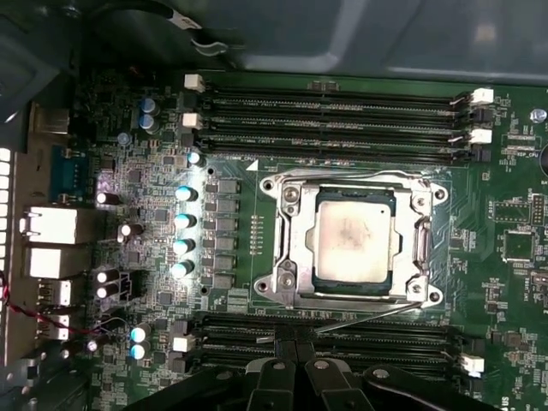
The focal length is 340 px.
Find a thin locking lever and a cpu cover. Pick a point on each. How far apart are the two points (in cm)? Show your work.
Thin locking lever: pixel (373, 317), depth: about 18.4 cm
Cpu cover: pixel (292, 247), depth: about 18.1 cm
Offset in the image plane: about 5.9 cm
Depth offset = 18.4 - 18.1 = 0.3 cm
Distance = sqrt(offset in the image plane^2 + depth offset^2) = sqrt(5.9^2 + 0.3^2) = 5.9 cm
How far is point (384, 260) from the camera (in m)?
0.18
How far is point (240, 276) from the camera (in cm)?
18.7
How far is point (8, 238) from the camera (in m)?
0.15
